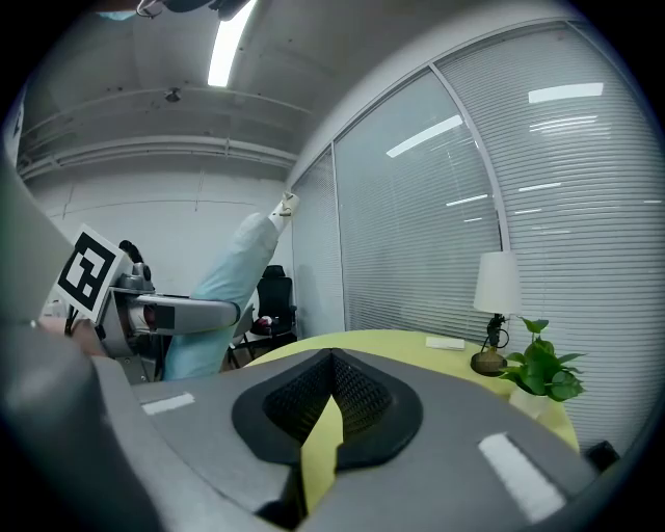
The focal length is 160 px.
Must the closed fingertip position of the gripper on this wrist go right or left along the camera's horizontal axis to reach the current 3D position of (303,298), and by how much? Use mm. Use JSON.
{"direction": "left", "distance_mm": 373}

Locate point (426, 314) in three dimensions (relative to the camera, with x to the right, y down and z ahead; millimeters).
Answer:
(505, 259, 761)

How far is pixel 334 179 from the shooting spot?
1.367 metres

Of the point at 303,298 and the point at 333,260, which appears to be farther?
the point at 303,298

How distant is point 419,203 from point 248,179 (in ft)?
8.155

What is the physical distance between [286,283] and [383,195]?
171.0 cm

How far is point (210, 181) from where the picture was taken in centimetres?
180.9

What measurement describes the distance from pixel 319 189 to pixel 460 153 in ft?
4.435

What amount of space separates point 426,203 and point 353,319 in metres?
0.980

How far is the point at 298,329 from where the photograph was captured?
86.63 inches

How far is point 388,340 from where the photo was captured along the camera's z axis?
0.696 m

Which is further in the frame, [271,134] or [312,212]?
[271,134]

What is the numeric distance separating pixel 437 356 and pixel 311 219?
1.694 metres

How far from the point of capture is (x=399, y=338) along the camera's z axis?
0.702 meters

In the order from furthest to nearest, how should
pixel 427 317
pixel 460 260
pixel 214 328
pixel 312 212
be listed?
1. pixel 312 212
2. pixel 427 317
3. pixel 460 260
4. pixel 214 328

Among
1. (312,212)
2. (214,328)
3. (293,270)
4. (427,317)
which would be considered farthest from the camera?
(293,270)

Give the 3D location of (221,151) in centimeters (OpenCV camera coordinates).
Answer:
(-147.2, -152.7, 153.4)

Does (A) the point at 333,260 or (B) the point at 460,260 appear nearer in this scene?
(B) the point at 460,260

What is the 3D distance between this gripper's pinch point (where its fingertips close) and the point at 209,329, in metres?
0.110

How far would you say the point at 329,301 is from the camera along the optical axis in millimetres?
1508

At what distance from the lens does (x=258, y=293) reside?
205.3 cm

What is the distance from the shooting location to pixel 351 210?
1.216 m

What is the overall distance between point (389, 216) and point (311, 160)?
1.379m

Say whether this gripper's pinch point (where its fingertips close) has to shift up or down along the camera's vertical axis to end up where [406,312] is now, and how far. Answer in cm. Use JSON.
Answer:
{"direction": "down", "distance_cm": 21.7}

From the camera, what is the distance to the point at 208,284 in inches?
5.70

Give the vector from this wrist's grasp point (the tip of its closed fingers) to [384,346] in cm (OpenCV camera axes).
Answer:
(23.7, 30.4, 53.2)

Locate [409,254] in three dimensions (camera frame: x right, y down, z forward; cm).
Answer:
(43.6, -7.2, 84.1)
